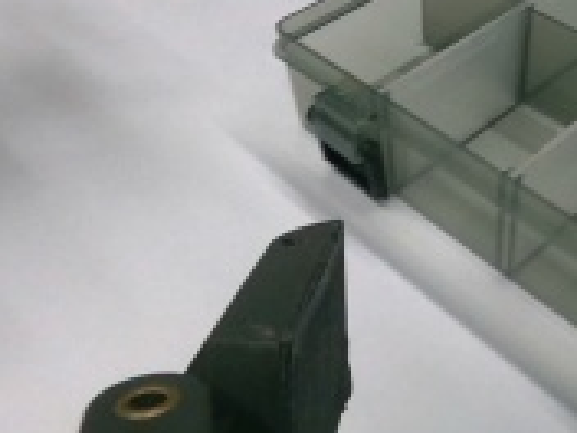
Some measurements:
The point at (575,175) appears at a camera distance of 191 millimeters.
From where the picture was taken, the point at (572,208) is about 201 millimeters away.
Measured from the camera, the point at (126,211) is 244 millimeters away.
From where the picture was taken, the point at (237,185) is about 244 millimeters away.
